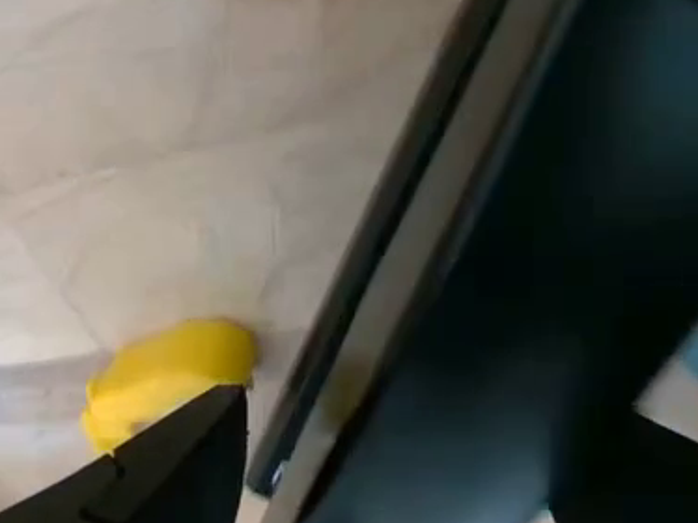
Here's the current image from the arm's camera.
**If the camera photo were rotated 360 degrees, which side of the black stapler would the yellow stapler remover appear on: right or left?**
left

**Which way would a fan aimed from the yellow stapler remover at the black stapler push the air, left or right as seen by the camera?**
right

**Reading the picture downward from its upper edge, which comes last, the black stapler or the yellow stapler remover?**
the yellow stapler remover

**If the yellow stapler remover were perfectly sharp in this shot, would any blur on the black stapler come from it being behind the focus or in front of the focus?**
in front of the focus

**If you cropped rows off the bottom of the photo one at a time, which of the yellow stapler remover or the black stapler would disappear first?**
the yellow stapler remover

